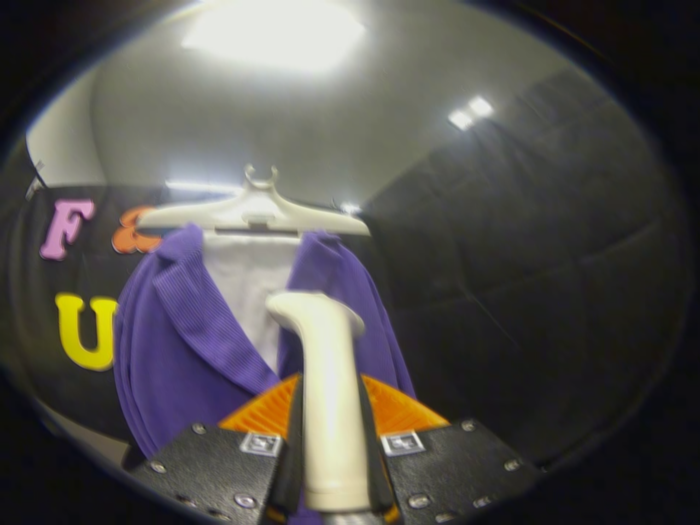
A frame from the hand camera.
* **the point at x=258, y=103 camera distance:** 62.7 inches.
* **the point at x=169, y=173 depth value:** 83.2 inches.
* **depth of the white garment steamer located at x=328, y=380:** 4.3 inches.
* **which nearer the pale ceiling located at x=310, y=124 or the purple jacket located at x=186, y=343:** The purple jacket.
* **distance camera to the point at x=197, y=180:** 95.7 inches.
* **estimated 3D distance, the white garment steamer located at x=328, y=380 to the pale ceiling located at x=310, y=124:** 101.2 inches.
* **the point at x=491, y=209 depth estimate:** 24.2 inches.
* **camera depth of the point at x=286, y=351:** 9.5 inches.
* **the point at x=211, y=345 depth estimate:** 8.0 inches.
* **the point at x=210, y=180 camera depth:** 98.7 inches.
